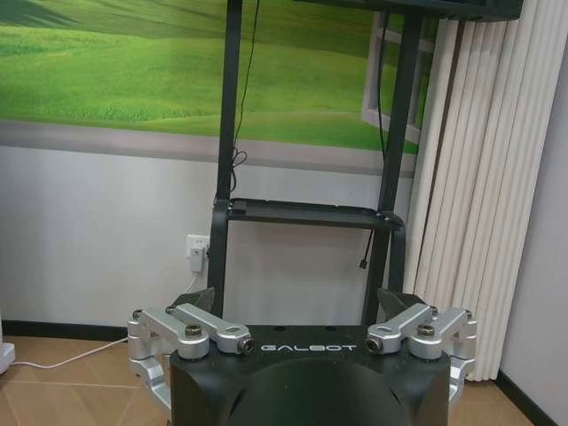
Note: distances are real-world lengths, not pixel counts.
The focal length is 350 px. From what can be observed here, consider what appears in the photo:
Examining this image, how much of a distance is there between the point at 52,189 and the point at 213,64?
68.2 cm

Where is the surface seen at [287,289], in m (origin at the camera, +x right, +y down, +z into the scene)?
(0.028, 0.272, 1.278)

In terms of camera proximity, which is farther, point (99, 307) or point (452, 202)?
point (99, 307)

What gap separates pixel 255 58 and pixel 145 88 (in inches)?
14.36

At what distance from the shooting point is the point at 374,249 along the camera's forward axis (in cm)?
114.6

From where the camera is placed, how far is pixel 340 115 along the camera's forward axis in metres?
1.15

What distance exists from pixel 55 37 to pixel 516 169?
148.0 centimetres

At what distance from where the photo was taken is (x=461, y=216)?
109.1cm

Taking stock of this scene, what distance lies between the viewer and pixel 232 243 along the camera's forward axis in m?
1.23

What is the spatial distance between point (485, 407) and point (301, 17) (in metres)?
1.39

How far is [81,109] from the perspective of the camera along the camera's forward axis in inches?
43.76

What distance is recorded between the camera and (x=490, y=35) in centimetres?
98.8

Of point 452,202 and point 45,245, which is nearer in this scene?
point 452,202

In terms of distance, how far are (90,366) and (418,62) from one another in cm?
146.8

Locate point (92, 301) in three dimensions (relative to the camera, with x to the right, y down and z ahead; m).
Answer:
(-0.679, 0.312, 1.256)

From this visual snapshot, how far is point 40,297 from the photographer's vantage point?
4.082ft

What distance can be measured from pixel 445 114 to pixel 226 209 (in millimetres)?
719

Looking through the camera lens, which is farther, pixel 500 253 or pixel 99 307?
pixel 99 307

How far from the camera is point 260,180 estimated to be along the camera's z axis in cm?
119.0

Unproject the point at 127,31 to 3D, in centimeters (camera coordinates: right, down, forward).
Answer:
(-47.2, -57.2, 106.9)

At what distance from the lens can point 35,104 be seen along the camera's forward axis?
3.612 ft
